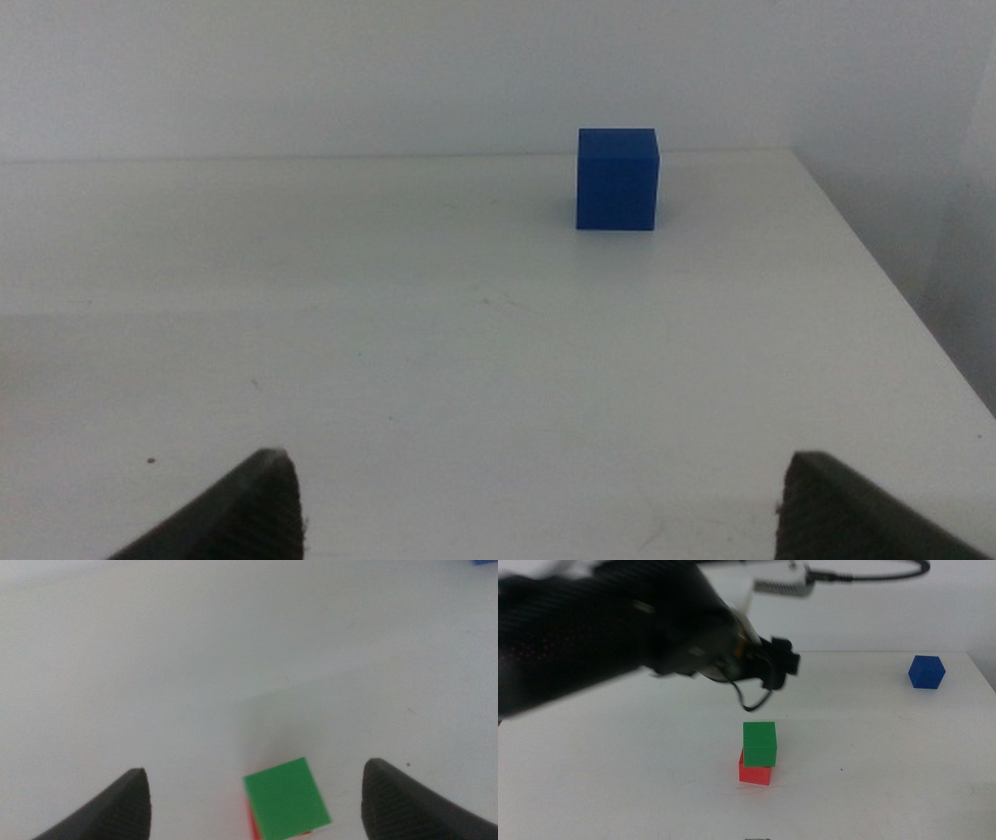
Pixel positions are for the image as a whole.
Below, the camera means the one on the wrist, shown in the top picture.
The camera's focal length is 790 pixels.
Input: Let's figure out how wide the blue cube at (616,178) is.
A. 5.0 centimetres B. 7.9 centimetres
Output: A. 5.0 centimetres
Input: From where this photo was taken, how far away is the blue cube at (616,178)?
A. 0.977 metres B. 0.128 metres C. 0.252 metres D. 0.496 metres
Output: D. 0.496 metres
